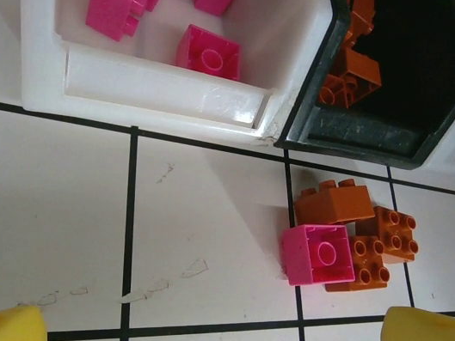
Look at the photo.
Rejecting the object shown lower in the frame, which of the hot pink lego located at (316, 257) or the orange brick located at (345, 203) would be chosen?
the orange brick
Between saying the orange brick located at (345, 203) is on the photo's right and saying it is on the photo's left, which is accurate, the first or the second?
the first
